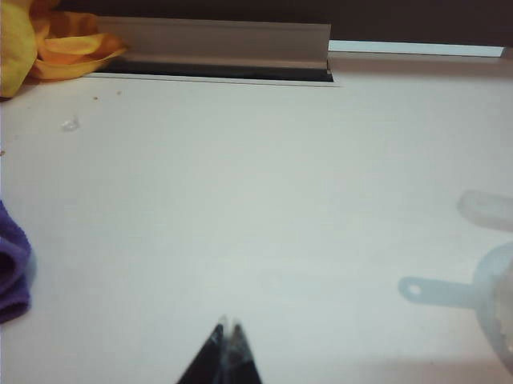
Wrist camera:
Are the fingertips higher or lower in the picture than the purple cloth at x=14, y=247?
lower

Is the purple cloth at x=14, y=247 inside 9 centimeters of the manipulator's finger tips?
no

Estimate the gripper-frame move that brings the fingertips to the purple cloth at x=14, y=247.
left by 14.7 centimeters / down by 6.1 centimeters / forward by 11.7 centimeters

